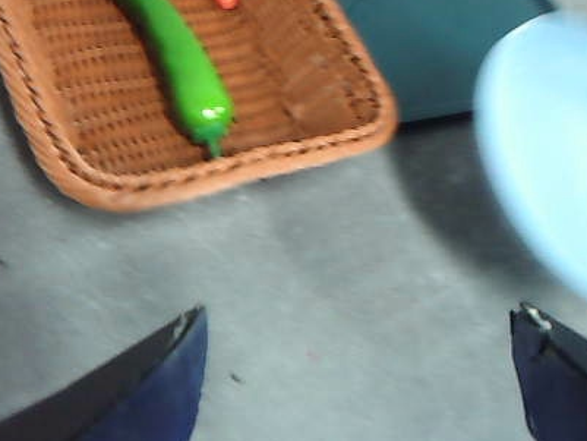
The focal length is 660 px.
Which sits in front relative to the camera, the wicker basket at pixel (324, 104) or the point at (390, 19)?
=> The wicker basket at pixel (324, 104)
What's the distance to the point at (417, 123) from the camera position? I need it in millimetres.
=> Around 473 mm
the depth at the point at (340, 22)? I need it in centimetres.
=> Around 40.1 cm
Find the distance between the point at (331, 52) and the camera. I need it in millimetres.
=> Around 403 mm
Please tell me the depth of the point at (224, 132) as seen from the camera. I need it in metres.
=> Around 0.370 m
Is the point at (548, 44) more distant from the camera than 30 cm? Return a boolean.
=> True
